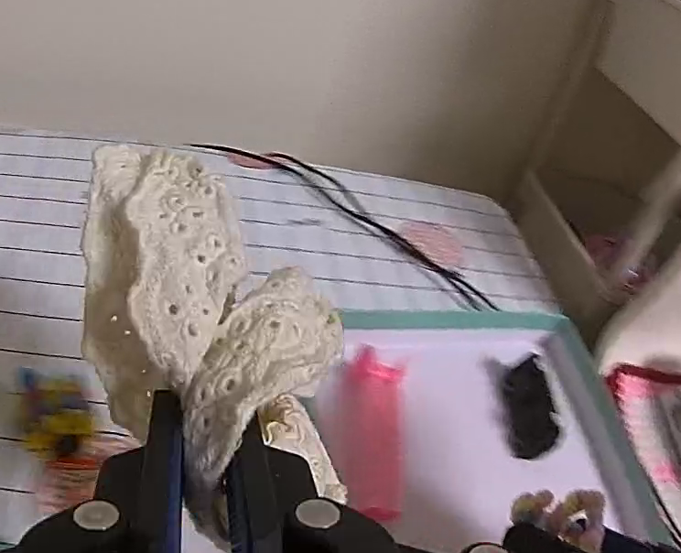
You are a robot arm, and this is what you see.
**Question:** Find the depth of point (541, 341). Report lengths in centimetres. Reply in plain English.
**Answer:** The z-distance from the camera to point (541, 341) is 43.0 centimetres.

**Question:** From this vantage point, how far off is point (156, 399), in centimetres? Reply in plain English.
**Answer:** Point (156, 399) lies at roughly 10.2 centimetres from the camera.

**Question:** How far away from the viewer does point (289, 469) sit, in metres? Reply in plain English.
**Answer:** Point (289, 469) sits 0.093 metres from the camera.

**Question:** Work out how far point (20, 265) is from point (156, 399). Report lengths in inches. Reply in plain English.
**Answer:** The 3D distance between point (20, 265) and point (156, 399) comes to 11.2 inches.

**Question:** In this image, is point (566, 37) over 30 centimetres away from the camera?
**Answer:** Yes

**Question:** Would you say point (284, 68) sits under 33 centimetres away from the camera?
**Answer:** No

